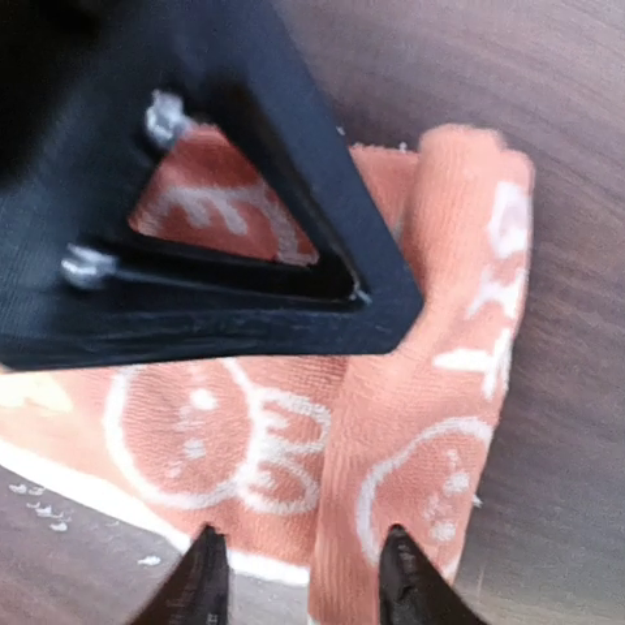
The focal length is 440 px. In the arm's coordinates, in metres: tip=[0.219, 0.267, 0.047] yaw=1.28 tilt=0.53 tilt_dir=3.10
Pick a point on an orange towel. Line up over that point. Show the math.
Orange towel: pixel (298, 455)
Going straight down, the gripper lands at: (304, 540)
Offset right in the image ≈ -0.004 m
Offset up in the image ≈ 0.017 m
Image right, in the arm's axes = (cos(yaw), sin(yaw)) = (cos(1.28), sin(1.28)) = (0.287, 0.958)
Image up, in the arm's axes = (-sin(yaw), cos(yaw)) = (-0.958, 0.287)
Move = offset right × image right + offset up × image up = -0.004 × (0.287, 0.958) + 0.017 × (-0.958, 0.287) = (-0.017, 0.001) m
Goal = tip + move = (0.219, 0.267) + (-0.017, 0.001) = (0.202, 0.268) m
Distance to move = √((-0.017)² + 0.001²) = 0.017 m
Already lined up (within 0.02 m)? 0.017 < 0.02, so yes
